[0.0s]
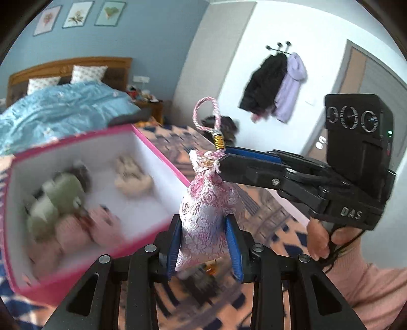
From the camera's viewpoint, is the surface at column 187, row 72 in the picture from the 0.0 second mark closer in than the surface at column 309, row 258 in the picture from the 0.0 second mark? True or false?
False

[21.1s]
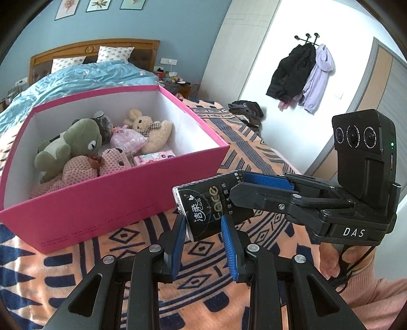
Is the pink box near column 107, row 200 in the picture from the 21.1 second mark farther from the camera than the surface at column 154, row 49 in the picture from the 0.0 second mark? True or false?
False

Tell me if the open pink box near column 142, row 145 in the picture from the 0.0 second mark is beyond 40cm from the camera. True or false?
False

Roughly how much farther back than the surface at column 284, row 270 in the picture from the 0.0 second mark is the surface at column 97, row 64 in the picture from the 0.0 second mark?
About 103.9cm

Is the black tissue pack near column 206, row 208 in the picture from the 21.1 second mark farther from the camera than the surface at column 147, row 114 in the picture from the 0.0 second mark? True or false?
False

